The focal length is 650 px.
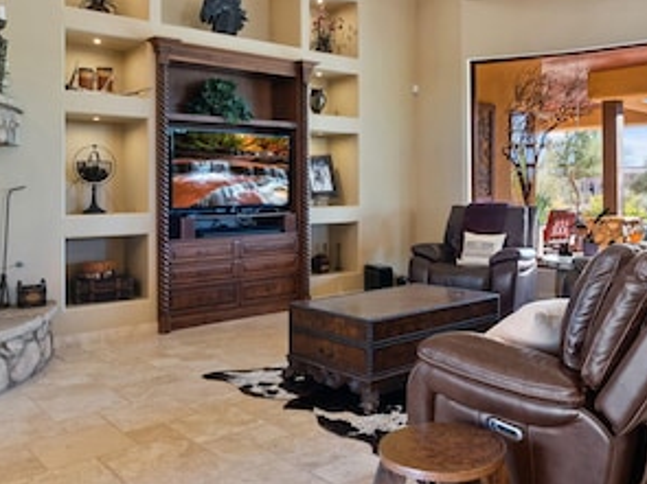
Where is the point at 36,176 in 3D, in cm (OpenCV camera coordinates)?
(-213, -52, 514)

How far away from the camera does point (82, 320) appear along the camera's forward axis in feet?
17.9

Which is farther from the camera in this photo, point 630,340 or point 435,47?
point 435,47

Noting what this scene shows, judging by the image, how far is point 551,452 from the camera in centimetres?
215

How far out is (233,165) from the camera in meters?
6.24

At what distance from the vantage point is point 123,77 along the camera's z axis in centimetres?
603

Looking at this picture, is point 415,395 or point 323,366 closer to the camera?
point 415,395

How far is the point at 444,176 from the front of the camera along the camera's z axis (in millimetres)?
7310

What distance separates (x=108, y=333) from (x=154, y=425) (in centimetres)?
214

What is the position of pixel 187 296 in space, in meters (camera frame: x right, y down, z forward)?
(-1.15, 0.45, 5.86)

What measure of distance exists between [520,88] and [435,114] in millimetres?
1025

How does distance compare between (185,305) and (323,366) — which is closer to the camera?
(323,366)

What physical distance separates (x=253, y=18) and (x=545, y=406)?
572cm

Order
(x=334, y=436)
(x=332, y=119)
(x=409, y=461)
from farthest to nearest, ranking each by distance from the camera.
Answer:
(x=332, y=119)
(x=334, y=436)
(x=409, y=461)

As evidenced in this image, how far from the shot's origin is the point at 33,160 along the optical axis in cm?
512

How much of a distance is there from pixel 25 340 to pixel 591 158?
5.58 metres

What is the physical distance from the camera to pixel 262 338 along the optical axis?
17.9 ft

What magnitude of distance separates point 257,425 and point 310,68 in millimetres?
4081

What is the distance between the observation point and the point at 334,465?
3027mm

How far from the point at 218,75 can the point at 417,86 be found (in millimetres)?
2435

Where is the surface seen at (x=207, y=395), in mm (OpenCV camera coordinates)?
(-668, 898, 4065)

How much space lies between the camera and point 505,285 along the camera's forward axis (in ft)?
17.9

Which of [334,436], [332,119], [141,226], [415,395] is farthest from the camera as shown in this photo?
[332,119]
